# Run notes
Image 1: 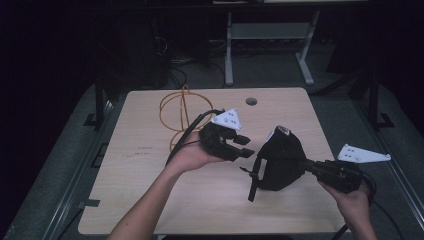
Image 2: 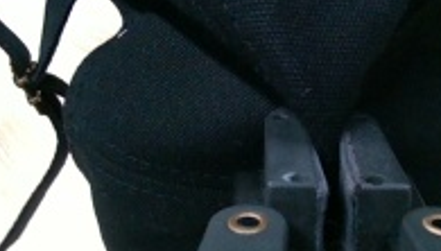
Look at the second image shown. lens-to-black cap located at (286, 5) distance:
9.1 cm
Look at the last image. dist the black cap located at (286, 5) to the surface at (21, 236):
28.1 cm
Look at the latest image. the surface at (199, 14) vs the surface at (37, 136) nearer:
The surface at (199, 14)
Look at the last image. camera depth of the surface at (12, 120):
42.3 cm
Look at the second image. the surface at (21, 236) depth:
32.0 cm
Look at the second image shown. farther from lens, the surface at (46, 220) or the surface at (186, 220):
The surface at (46, 220)
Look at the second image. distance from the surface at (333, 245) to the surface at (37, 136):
35.1 cm
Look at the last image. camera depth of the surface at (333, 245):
8.6 cm
